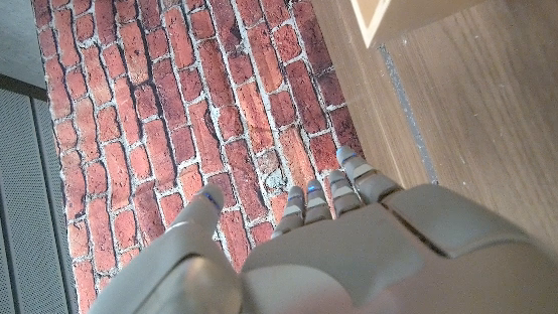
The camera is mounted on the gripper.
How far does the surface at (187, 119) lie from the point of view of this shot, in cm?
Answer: 61cm
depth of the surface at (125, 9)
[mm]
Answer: 696mm
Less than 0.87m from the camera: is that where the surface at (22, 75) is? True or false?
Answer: false
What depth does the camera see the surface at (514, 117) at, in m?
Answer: 0.14m
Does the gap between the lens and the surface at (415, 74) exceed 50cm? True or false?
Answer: false
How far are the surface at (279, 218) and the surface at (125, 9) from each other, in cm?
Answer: 73cm
